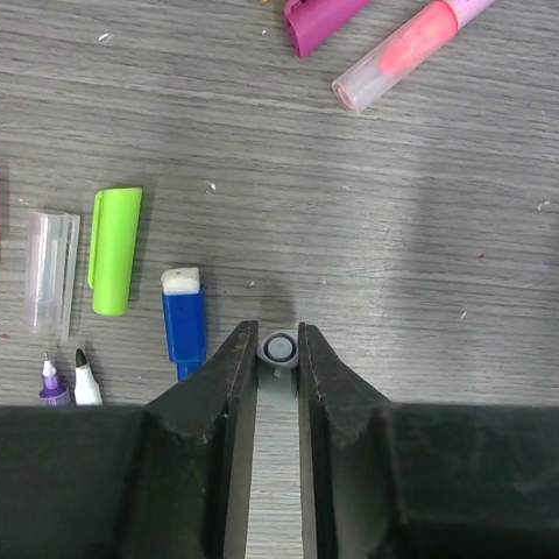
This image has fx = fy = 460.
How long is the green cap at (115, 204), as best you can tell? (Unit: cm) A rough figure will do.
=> 4
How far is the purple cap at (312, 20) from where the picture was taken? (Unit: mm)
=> 130
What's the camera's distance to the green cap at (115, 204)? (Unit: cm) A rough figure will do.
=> 14
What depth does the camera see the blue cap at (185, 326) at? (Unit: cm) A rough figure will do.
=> 15
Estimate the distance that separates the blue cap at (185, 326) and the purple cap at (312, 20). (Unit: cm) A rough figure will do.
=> 10
